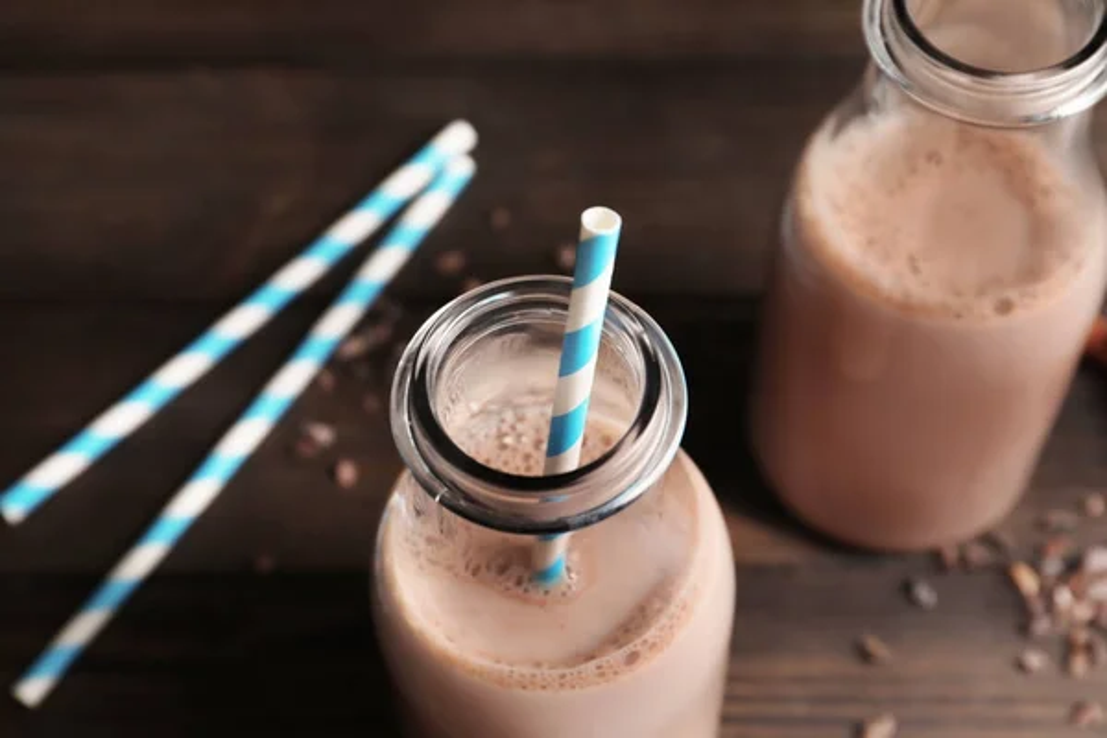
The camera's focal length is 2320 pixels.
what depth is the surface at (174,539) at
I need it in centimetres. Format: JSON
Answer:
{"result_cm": 54.2}
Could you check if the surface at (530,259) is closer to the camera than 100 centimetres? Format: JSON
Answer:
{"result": true}
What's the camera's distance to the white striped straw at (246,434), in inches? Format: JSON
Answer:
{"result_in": 21.6}
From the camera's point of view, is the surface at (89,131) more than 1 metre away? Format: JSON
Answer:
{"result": false}
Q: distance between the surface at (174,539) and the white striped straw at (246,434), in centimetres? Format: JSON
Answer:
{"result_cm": 3.0}
